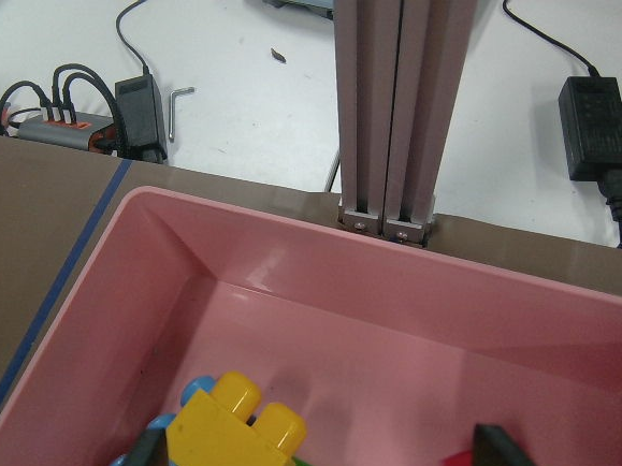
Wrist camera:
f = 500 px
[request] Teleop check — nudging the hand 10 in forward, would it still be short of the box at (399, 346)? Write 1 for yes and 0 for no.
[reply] 0
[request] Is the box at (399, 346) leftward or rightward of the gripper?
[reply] Right.
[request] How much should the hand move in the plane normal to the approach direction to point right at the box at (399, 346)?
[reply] 2.7 in right and 0.8 in down.
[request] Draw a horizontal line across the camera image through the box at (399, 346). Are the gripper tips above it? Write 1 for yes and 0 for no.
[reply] 0.
